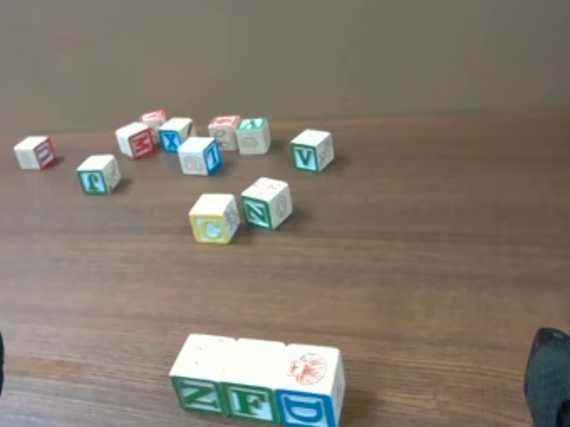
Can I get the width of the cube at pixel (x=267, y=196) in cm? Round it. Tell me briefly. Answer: A grasp on the cube at pixel (x=267, y=196) requires a jaw opening of about 4 cm.
